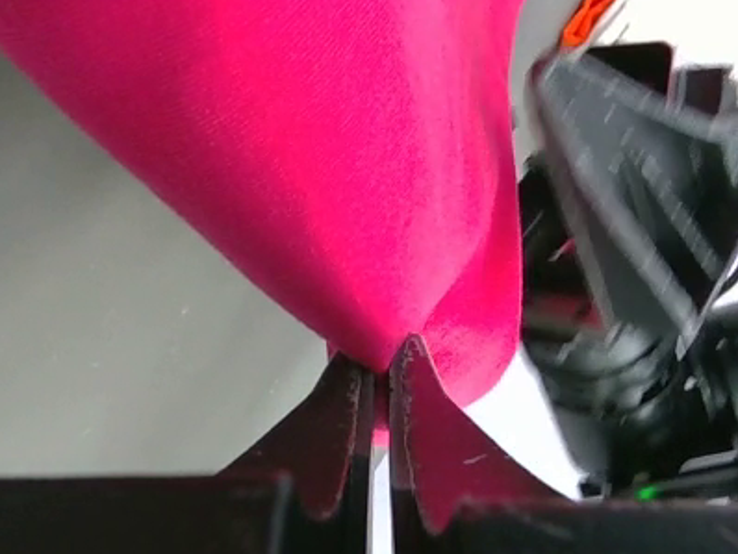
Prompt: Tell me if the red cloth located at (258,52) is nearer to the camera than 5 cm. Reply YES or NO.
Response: NO.

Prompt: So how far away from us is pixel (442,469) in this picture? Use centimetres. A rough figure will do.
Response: ~8 cm.

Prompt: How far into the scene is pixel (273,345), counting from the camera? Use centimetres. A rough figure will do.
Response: ~31 cm.

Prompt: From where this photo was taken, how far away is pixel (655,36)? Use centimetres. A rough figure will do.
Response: ~51 cm.

